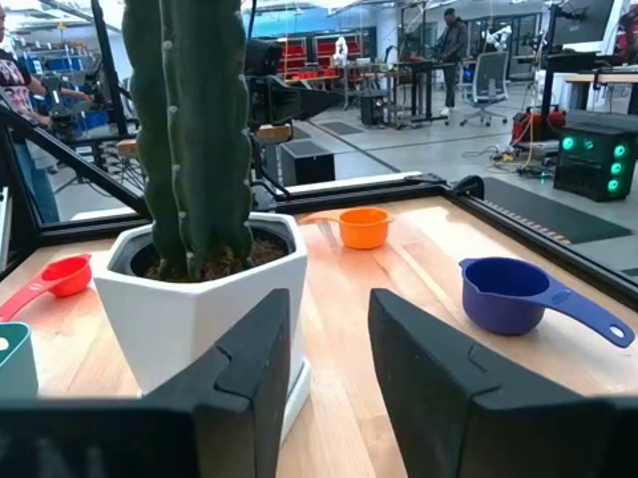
<question>If this photo were flipped left-to-right, would the dark blue measuring cup appear to the right or left of the cactus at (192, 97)?
a) left
b) right</question>
<answer>a)</answer>
<question>Sweeping your gaze from the left side of the picture, which of the cactus or the dark blue measuring cup would you notice earlier?
a) the cactus
b) the dark blue measuring cup</question>
<answer>a)</answer>
<question>Someone says the dark blue measuring cup is farther from the camera than the cactus. Are they right?
a) no
b) yes</question>
<answer>b)</answer>
<question>Suppose the wrist-camera picture is spun 180 degrees. Of the dark blue measuring cup or the cactus, which ends up closer to the image's bottom?
a) the dark blue measuring cup
b) the cactus</question>
<answer>b)</answer>
<question>Suppose the picture is drawn on a screen starting at its bottom row. Which shows up first, the dark blue measuring cup or the cactus?
a) the cactus
b) the dark blue measuring cup</question>
<answer>b)</answer>
<question>If the pot at (170, 318) were shoved to the left across the picture, would it head toward the middle or the edge?
a) the middle
b) the edge</question>
<answer>b)</answer>
